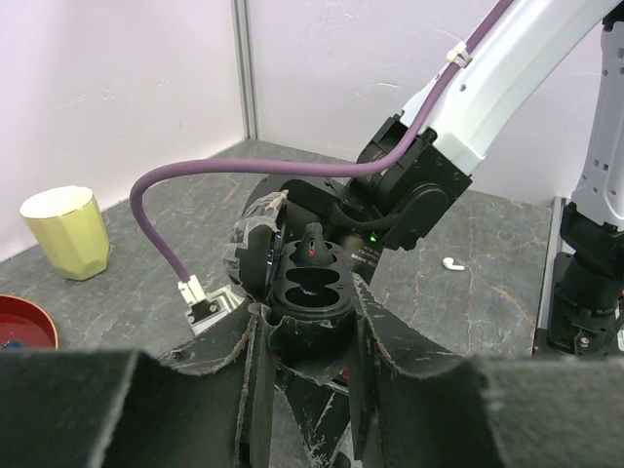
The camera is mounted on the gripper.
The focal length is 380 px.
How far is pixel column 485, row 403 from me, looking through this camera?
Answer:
3.2 centimetres
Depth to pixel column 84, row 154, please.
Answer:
66.2 centimetres
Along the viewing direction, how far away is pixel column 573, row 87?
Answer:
63.3 centimetres
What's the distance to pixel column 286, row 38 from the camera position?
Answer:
84.7 centimetres
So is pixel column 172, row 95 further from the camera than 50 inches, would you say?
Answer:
no
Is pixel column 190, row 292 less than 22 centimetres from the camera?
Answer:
no
